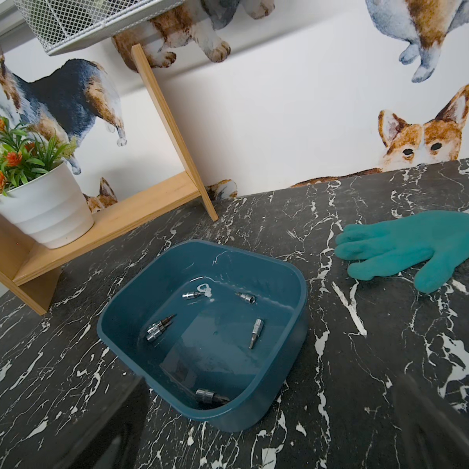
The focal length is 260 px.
Input: Imagine arms parked at each side of the frame. Which arm, left or right, would need to stretch less to reach the glove at column 441, row 237?
Output: Right.
Input: Suppose a half-photo thumbnail must exclude the glove at column 441, row 237. Which half, left or right, should it show?
Output: Left.
